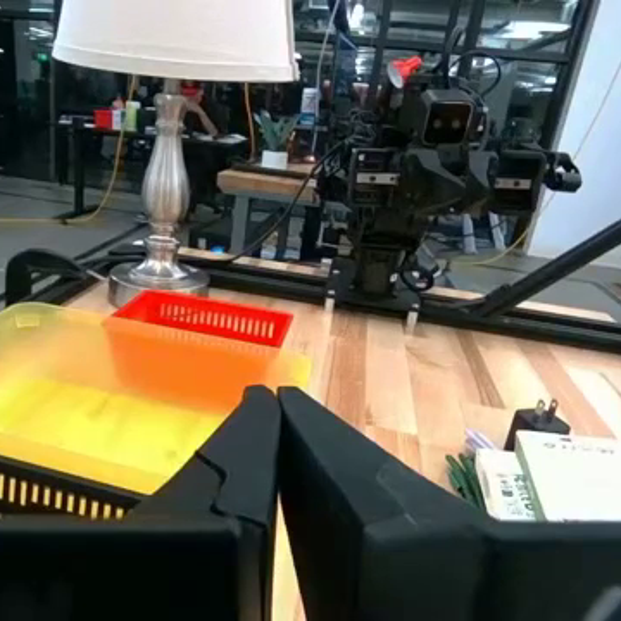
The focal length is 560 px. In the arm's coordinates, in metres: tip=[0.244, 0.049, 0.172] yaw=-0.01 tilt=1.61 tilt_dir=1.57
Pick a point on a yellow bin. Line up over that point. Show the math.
Yellow bin: pixel (35, 388)
Where the gripper would land: below the image
Error right in the image ≈ -0.159 m
Error up in the image ≈ 0.332 m
Image right, in the arm's axes = (cos(yaw), sin(yaw)) = (cos(-0.01), sin(-0.01)) = (1.000, -0.010)
Image up, in the arm's axes = (-sin(yaw), cos(yaw)) = (0.010, 1.000)
Move = error right × image right + error up × image up = -0.159 × (1.000, -0.010) + 0.332 × (0.010, 1.000) = (-0.156, 0.334) m
Target = tip + move = (0.244, 0.049) + (-0.156, 0.334) = (0.088, 0.383) m
Length of the move = √((-0.156)² + 0.334²) = 0.369 m
Already lined up (within 0.02 m)? 0.369 ≥ 0.02, so no
